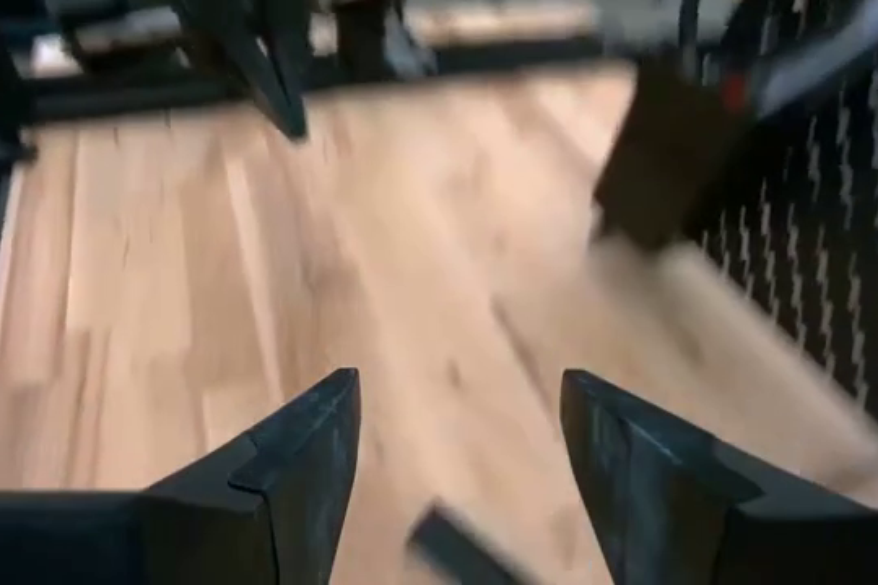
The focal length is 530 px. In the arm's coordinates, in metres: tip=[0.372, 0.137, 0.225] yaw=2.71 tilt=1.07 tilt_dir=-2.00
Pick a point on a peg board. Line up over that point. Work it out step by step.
Peg board: at (831, 212)
Where the gripper would land: below the image
Gap right in the image ≈ 0.260 m
Gap up in the image ≈ 0.203 m
Image right, in the arm's axes = (cos(yaw), sin(yaw)) = (cos(2.71), sin(2.71)) = (-0.908, 0.418)
Image up, in the arm's axes = (-sin(yaw), cos(yaw)) = (-0.418, -0.908)
Move = gap right × image right + gap up × image up = 0.260 × (-0.908, 0.418) + 0.203 × (-0.418, -0.908) = (-0.321, -0.076) m
New position = tip + move = (0.372, 0.137) + (-0.321, -0.076) = (0.051, 0.061) m
Length of the move = √((-0.321)² + (-0.076)²) = 0.330 m
Already lined up (within 0.02 m)? 0.330 ≥ 0.02, so no
